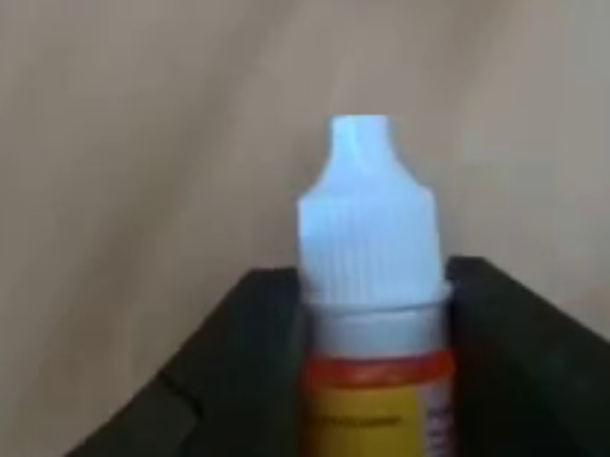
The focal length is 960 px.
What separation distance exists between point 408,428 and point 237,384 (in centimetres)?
2.8

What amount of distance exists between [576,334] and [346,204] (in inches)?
1.07

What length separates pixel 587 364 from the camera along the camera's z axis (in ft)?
0.259

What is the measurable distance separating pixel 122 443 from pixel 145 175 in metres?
0.047

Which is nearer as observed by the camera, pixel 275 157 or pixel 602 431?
pixel 602 431

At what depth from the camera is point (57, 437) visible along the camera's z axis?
4.19 inches

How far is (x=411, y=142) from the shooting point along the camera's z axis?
4.40 inches

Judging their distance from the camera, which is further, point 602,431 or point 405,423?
point 405,423

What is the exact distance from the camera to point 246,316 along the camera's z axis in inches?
3.50

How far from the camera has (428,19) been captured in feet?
0.367

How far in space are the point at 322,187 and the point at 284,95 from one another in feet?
0.043

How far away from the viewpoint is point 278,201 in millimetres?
110

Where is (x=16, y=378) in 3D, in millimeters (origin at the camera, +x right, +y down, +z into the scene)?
(-32, 16, 106)

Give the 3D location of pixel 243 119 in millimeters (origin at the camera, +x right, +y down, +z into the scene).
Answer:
(-7, -13, 109)

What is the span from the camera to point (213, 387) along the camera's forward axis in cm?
7.4

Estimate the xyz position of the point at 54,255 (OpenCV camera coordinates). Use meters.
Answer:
(-0.028, 0.003, 0.106)

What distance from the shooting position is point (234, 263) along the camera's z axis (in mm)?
109

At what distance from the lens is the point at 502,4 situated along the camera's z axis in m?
0.113

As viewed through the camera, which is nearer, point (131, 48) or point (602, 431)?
point (602, 431)

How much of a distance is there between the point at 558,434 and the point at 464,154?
4.8 cm

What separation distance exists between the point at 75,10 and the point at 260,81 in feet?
0.074
